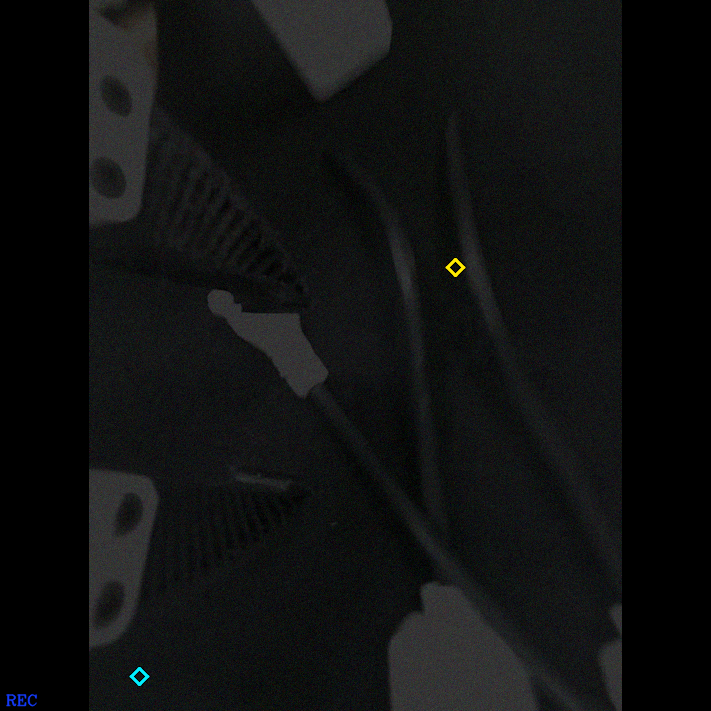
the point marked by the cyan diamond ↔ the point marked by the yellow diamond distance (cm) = 15
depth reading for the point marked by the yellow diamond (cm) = 14
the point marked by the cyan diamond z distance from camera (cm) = 15
